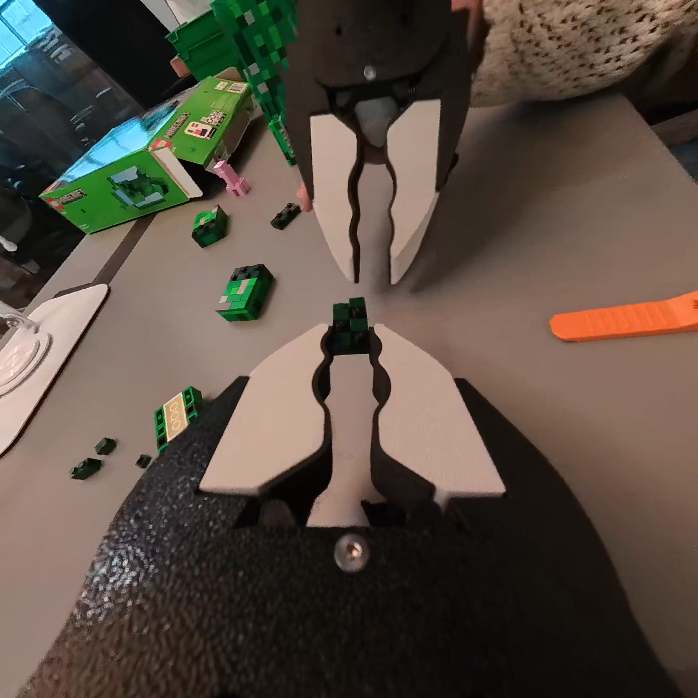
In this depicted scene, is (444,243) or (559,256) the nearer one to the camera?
(559,256)

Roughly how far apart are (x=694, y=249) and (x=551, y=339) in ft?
0.283

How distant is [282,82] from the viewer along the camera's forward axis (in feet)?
1.047

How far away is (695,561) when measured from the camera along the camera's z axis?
0.100 metres

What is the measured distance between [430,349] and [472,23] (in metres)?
0.200

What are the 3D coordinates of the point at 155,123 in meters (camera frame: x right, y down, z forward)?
(-0.283, -0.329, 0.427)

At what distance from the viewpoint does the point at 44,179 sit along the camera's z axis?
251.2 centimetres

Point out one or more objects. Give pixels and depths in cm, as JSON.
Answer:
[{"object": "grey table", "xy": [491, 358], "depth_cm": 16.0}, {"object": "green cube build", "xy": [245, 292], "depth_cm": 24.4}, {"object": "green box", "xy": [143, 166], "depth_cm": 39.6}, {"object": "tall green build", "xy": [264, 56], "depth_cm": 30.0}, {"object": "orange brick separator", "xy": [623, 321], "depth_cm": 14.1}]

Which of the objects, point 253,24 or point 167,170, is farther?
point 167,170

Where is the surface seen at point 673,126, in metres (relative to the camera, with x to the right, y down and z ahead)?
(0.247, -0.169, 0.223)

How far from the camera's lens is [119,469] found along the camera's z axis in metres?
0.216

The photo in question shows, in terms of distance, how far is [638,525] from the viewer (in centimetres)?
10.9

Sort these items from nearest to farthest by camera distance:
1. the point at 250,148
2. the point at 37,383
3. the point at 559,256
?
the point at 559,256, the point at 37,383, the point at 250,148

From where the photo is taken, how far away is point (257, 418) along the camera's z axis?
0.261 feet

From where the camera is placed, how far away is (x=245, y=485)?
0.064 m

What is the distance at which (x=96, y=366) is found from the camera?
0.299 meters

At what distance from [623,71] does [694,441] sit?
0.872 feet

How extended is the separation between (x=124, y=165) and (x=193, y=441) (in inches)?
19.83
